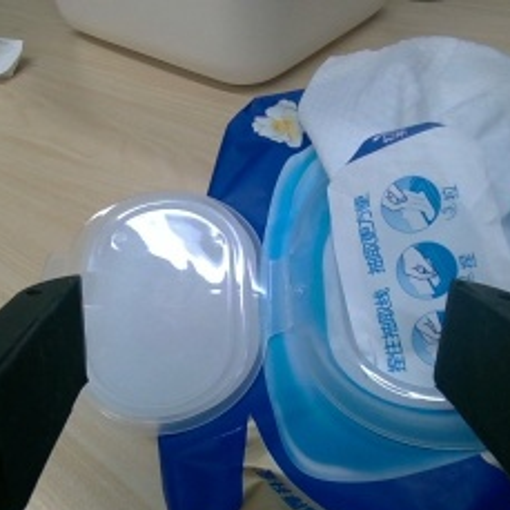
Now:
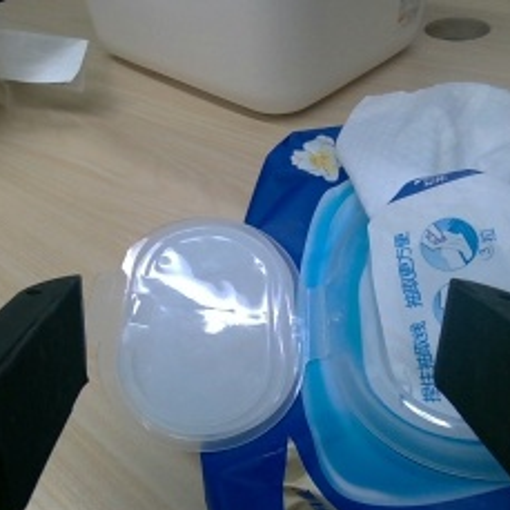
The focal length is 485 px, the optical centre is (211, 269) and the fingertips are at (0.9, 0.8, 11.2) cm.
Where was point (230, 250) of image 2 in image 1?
[190, 224]
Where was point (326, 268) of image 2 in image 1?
[289, 238]
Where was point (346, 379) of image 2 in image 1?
[309, 353]
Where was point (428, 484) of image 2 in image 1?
[393, 457]
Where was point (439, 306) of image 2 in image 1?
[402, 270]
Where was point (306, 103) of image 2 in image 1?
[276, 72]
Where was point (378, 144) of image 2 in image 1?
[341, 105]
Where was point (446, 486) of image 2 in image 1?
[412, 459]
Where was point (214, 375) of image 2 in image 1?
[173, 354]
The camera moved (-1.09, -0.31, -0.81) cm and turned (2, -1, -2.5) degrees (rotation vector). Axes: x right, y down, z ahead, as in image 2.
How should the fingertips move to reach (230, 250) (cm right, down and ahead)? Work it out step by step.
In image 1: (190, 224)
Lens distortion: small
Corrected for the turn = (190, 224) rotated by (-2, 1, 2.5) degrees = (200, 240)
Shift in x = 200 - 230 = -30 px
Pixels from centre = 200 - 211 = -11 px
Depth = (focal length * move right - pixels from centre * move ahead) / shift = (485 * (-1.09) - (-11) * (-0.81)) / (-30) = (-528.65 - 8.91) / (-30) = -537.56 / (-30) = 17.9 cm
Right of the camera = (x - centre x) * depth / focal length = (230 - 211) * 17.9 / 485 = 0.7 cm
Down from the camera = (y - centre y) * depth / focal length = (250 - 269) * 17.9 / 485 = -0.7 cm
Offset = (right, down, depth) - fingertips = (0.7, -0.7, 17.9) - (0.9, 0.8, 11.2) = (-0.2, -1.5, 6.7) cm
Between the fingers? no
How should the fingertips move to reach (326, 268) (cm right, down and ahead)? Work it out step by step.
In image 1: (289, 238)
Lens distortion: small
Corrected for the turn = (289, 238) rotated by (-2, 1, 2.5) degrees = (298, 259)
Shift in x = 298 - 326 = -28 px
Pixels from centre = 298 - 211 = 87 px
Depth = (focal length * move right - pixels from centre * move ahead) / shift = (485 * (-1.09) - 87 * (-0.81)) / (-28) = (-528.65 - (-70.47)) / (-28) = -458.18 / (-28) = 16.4 cm
Right of the camera = (x - centre x) * depth / focal length = (326 - 211) * 16.4 / 485 = 3.9 cm
Down from the camera = (y - centre y) * depth / focal length = (268 - 269) * 16.4 / 485 = 0.0 cm
Offset = (right, down, depth) - fingertips = (3.9, 0.0, 16.4) - (0.9, 0.8, 11.2) = (3.0, -0.8, 5.2) cm
Between the fingers? no
